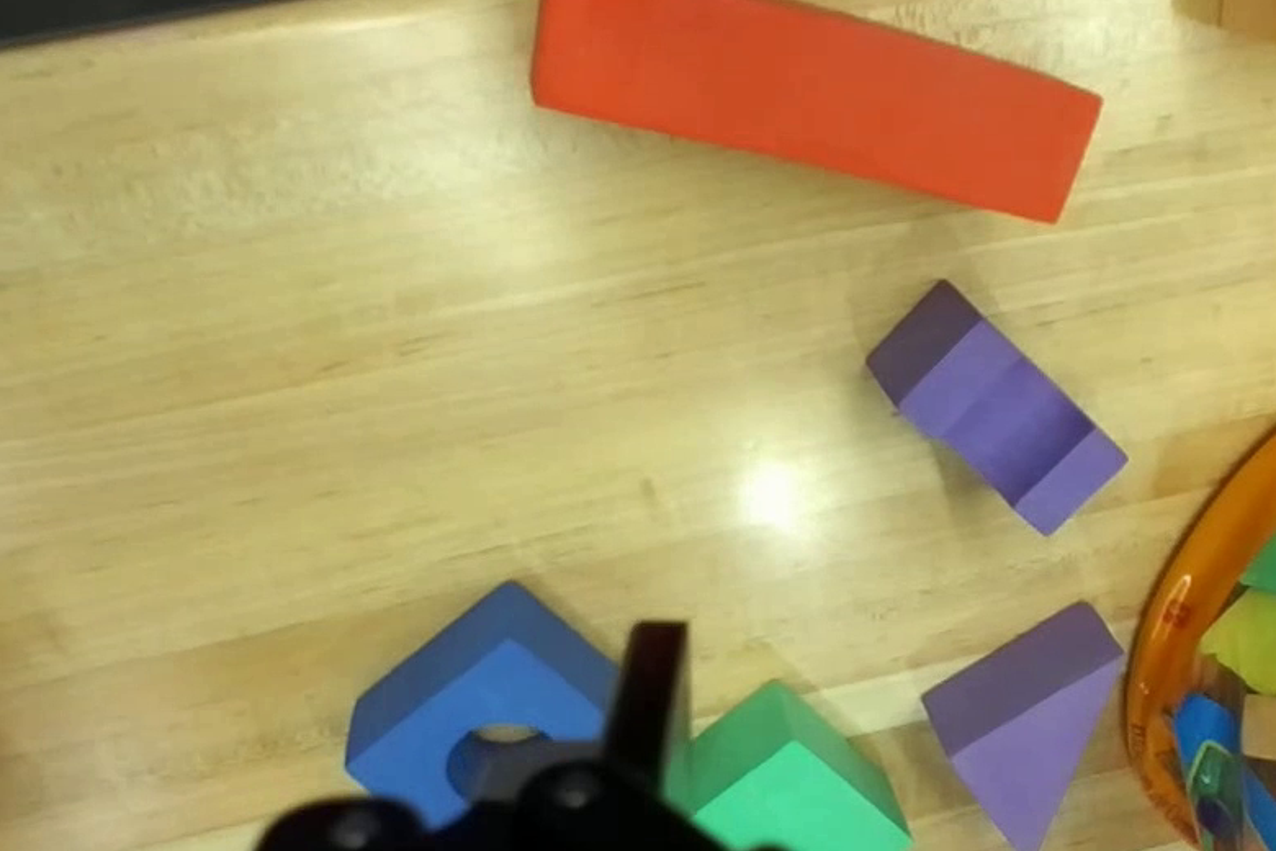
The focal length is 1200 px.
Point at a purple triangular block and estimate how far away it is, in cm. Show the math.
Location: (1024, 720)
Opposite edges: (964, 785), (1109, 698)
Span in pixels = √((1109 − 964)² + (785 − 698)²) = 169 px
Physical span ≈ 6.2 cm
Depth = focal length × physical span / span in pixels = 1200 × 6.2 / 169 = 44.0 cm
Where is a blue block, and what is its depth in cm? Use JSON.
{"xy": [457, 679], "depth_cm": 38.0}
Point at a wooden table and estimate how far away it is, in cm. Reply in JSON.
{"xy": [162, 326], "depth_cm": 34.1}
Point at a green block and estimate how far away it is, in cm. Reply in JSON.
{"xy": [799, 794], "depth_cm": 42.7}
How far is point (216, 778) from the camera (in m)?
0.421
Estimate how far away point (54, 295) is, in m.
0.332
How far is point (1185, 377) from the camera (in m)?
0.419
